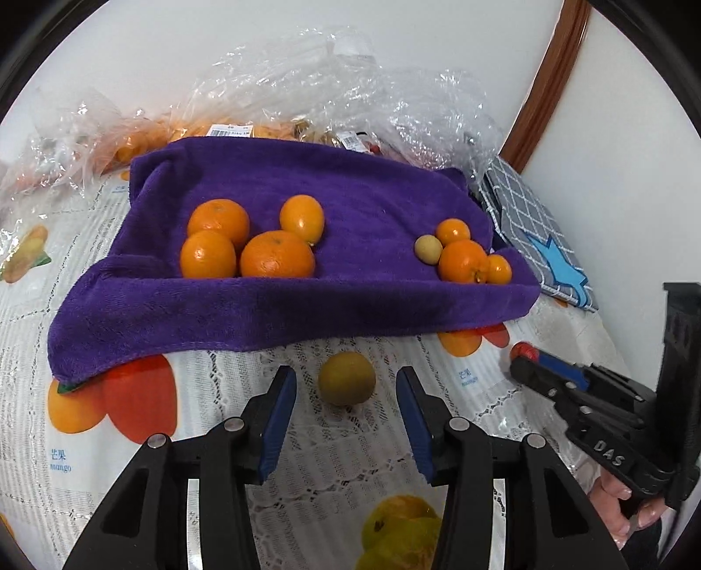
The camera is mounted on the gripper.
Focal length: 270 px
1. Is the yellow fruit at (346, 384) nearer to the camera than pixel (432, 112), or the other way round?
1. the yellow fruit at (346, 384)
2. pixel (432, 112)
1
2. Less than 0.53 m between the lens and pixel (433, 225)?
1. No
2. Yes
2
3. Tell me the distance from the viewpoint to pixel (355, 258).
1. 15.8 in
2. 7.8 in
2
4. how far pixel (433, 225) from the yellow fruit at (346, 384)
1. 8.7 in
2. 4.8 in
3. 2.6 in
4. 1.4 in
1
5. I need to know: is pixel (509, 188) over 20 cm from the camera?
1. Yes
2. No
1
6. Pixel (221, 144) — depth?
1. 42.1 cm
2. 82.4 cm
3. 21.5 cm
3
